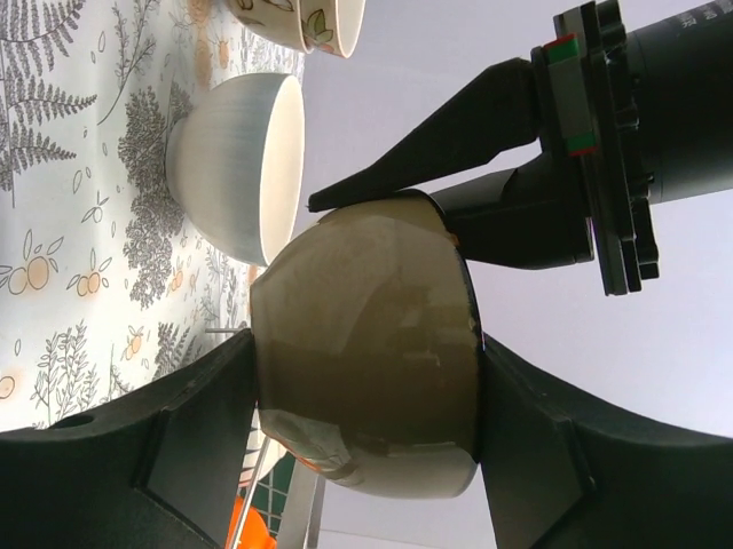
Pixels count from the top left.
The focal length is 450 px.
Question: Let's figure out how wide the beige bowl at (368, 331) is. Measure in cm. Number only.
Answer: 6.2

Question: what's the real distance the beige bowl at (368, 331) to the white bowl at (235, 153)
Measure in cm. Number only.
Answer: 14.6

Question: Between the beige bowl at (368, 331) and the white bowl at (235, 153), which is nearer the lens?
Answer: beige bowl

